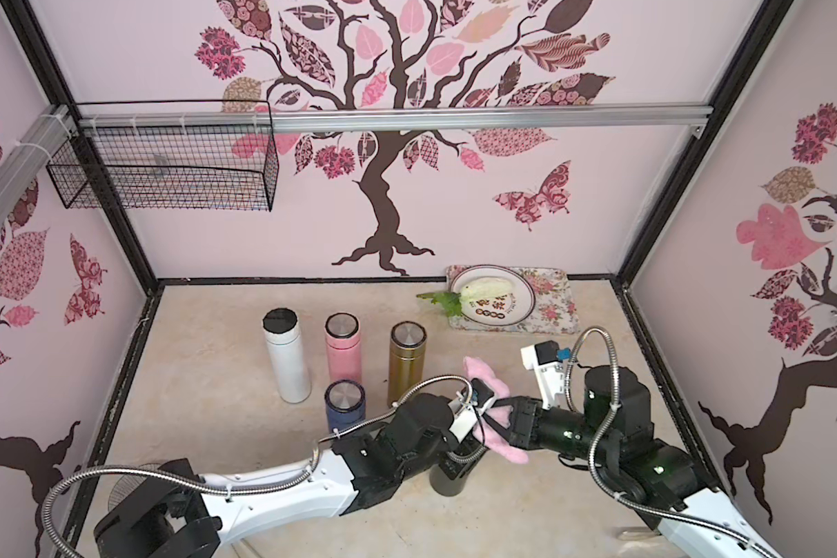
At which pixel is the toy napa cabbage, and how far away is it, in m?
(493, 298), 1.178 m
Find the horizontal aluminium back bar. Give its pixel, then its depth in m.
(92, 121), 0.917 m
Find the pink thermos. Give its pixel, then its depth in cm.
(342, 328), 86.2 cm
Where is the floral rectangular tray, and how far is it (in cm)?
(553, 311), 117.5 cm
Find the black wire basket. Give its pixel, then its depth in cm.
(207, 155), 96.0 cm
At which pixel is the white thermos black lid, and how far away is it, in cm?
(281, 328), 84.8 cm
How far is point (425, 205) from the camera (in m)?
1.139
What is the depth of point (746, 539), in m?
0.479
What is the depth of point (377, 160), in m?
1.041
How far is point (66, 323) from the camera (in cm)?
94.1
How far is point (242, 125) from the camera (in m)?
0.927
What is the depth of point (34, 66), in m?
0.834
